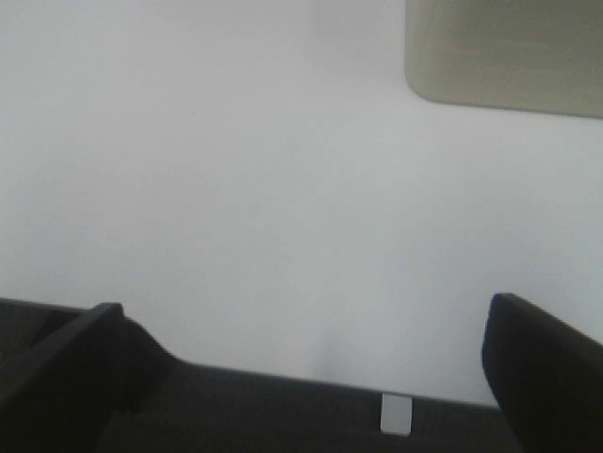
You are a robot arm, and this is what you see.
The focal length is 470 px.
Q1. How far are you from the small white tag? Measure from the fingertips.
A1. 210 mm

